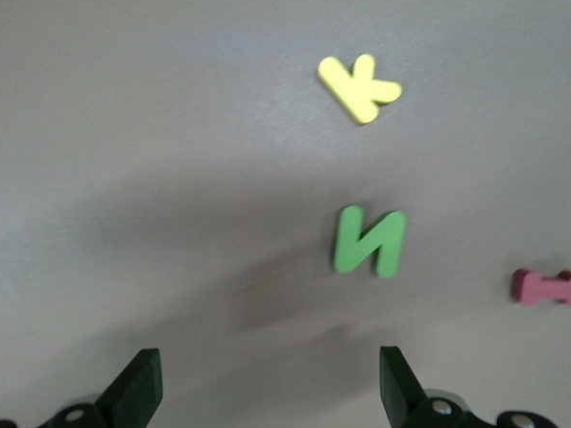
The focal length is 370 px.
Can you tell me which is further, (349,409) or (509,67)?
(349,409)

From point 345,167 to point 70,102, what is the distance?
12.6 centimetres

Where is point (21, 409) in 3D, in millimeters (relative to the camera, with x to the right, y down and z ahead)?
(-132, 98, 187)

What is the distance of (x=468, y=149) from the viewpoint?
17.2 centimetres

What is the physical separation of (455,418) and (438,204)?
0.337 feet

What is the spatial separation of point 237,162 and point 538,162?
0.471 ft

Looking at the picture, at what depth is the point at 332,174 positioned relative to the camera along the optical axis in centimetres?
17.3

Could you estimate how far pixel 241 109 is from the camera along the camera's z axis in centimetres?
16.8

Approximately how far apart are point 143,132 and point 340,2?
104 millimetres

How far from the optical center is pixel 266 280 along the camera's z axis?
7.07 inches

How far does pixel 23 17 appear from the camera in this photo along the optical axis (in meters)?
0.161

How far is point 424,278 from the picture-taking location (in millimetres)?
181

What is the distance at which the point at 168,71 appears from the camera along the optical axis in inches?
6.49

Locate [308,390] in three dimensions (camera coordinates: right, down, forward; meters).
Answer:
(0.012, 0.091, 0.189)

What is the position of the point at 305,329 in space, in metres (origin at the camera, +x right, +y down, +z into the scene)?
(0.010, 0.058, 0.184)

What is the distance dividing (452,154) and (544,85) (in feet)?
0.173

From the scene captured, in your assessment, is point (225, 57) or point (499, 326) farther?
point (499, 326)

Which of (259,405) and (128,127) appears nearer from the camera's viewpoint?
(128,127)

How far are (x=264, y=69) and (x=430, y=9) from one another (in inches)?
3.09

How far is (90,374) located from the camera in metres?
0.185

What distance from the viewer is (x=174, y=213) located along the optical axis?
0.571 feet
